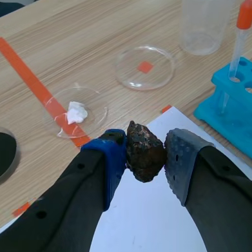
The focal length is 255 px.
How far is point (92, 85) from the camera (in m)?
0.376
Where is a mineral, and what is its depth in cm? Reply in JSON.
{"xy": [144, 151], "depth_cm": 12.8}
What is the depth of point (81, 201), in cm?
9.0
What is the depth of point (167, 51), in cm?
40.7
